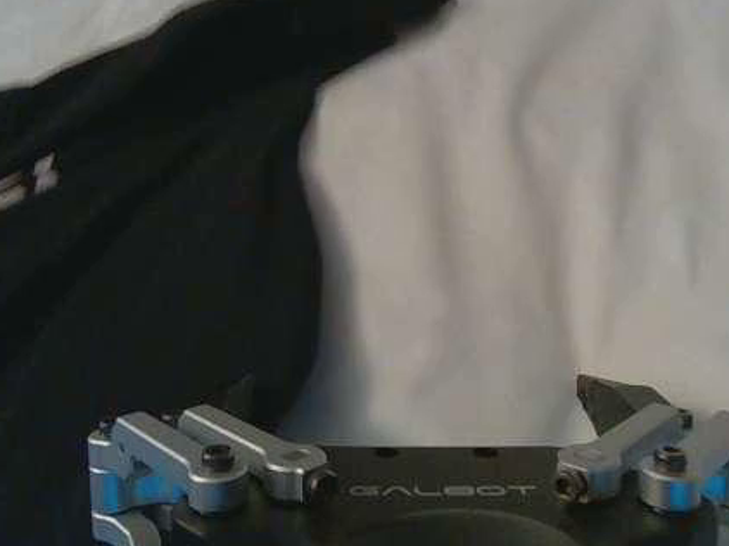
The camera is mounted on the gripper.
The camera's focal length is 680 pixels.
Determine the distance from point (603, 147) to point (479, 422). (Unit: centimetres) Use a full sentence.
A straight line from point (603, 147) to point (479, 422) would be 13.1 cm long.

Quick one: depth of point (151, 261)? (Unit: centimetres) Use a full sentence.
Point (151, 261) is at a depth of 31.6 cm.

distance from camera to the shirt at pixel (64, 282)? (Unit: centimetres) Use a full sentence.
The range from the camera to the shirt at pixel (64, 282) is 33.0 cm.

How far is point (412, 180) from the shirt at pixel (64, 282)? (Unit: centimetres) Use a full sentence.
As the crow flies, point (412, 180) to the shirt at pixel (64, 282) is 17.4 cm.

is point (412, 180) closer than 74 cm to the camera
Yes

